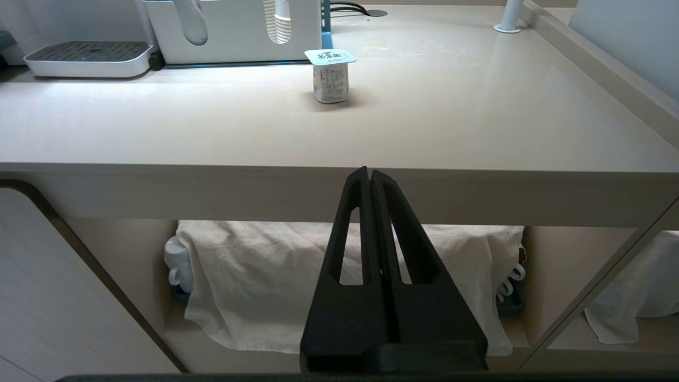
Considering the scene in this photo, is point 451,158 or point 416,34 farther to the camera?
point 416,34

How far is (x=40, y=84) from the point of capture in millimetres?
556

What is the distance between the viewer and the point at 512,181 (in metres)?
0.40

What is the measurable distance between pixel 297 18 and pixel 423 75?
0.23 m

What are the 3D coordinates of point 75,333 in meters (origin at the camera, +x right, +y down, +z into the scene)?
(-0.551, 0.288, 0.710)

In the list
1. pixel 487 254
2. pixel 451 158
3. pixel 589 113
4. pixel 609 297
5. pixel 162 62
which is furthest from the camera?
pixel 609 297

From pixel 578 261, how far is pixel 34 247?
0.87 metres

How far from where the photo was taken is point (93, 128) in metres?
0.46

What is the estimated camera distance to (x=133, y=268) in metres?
0.65

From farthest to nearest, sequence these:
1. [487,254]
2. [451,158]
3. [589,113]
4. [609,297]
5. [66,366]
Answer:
[66,366], [609,297], [487,254], [589,113], [451,158]

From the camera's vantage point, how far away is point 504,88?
1.772 ft

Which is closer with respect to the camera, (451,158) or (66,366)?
(451,158)

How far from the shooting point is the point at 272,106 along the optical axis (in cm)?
50.0

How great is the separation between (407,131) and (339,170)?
0.378ft

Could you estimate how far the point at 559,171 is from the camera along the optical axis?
1.281ft

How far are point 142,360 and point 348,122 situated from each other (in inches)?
29.78

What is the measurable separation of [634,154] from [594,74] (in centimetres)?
22.0

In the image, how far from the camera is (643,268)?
69.8cm

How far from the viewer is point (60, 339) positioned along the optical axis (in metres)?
0.73

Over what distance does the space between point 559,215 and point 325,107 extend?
1.132 ft

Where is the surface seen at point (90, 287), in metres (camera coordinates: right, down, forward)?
(-0.424, 0.157, 0.580)

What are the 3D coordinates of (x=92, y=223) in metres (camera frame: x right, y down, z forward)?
(-0.393, 0.045, 0.542)

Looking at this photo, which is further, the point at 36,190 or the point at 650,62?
the point at 650,62
